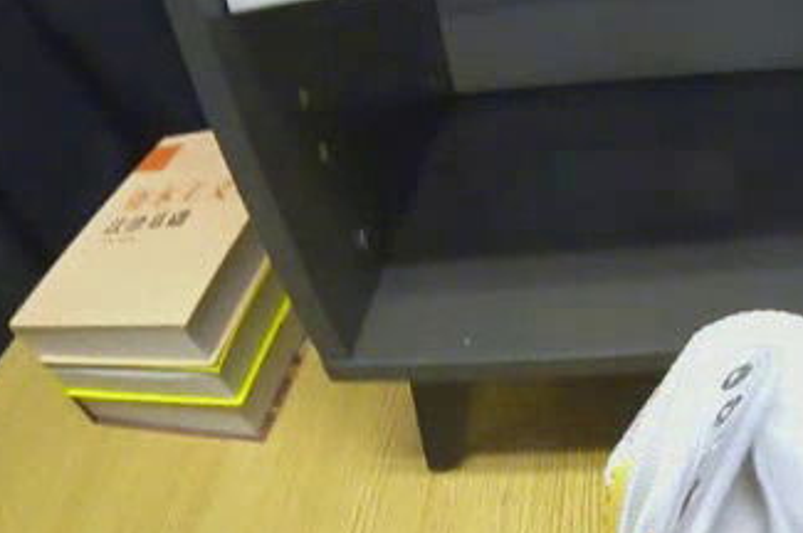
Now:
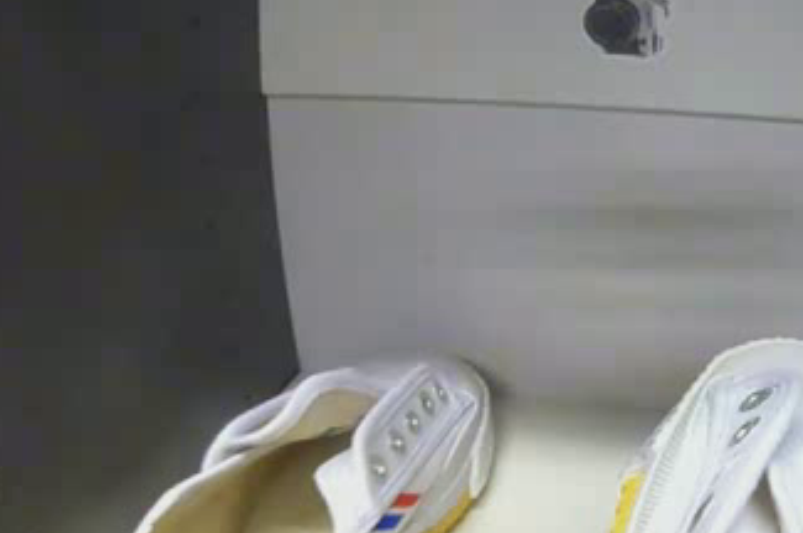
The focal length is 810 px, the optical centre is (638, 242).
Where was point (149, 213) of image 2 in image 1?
out of view
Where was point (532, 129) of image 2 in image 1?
out of view
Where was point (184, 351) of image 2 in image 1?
out of view
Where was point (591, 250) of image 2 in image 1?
out of view
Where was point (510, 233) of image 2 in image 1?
out of view
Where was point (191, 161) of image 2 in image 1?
out of view
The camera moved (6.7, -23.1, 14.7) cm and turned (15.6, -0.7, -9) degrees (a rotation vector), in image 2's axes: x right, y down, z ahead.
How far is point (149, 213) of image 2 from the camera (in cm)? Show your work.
In image 1: out of view, so can't triangulate
Depth ≈ 25.3 cm
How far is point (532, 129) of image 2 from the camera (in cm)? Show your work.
In image 1: out of view, so can't triangulate
Depth ≈ 31.9 cm
